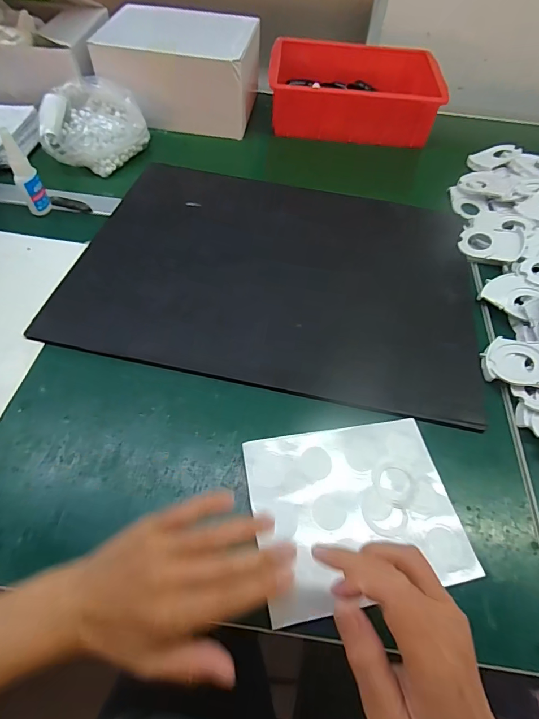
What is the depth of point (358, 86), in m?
0.663
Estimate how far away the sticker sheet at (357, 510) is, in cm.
33.6
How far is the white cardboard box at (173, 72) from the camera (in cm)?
68.5
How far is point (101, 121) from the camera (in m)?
0.580
